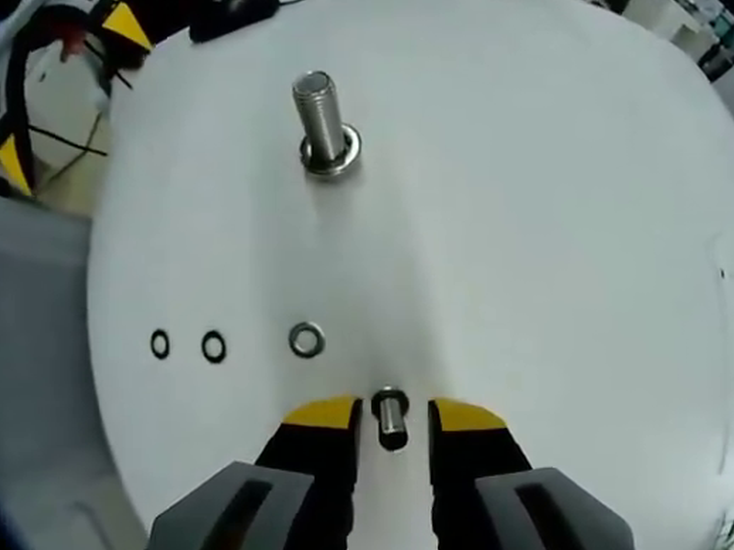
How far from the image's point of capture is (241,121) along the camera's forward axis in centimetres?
19.3

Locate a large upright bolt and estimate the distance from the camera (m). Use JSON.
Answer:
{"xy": [326, 122], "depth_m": 0.130}

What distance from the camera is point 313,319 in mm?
158

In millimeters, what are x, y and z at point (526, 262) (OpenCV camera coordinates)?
(93, -7, 158)

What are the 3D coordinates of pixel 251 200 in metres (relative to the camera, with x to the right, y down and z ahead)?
(-0.073, -0.047, 0.176)

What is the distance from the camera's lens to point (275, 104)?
0.639 feet

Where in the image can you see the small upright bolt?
[390, 414]

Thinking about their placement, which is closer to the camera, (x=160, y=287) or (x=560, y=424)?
(x=560, y=424)

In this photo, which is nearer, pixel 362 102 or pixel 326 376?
pixel 326 376

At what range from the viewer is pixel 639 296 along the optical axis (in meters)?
0.148

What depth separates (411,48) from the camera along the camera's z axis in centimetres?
20.3

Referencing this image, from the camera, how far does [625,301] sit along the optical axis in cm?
14.8

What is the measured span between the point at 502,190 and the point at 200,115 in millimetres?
242

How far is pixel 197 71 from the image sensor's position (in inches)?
8.56

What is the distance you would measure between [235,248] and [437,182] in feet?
0.420

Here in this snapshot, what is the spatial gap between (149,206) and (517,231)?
0.853ft

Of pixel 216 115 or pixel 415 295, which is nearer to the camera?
pixel 415 295

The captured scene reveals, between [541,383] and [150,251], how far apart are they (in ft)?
0.876

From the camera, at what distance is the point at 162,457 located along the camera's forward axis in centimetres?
14.2
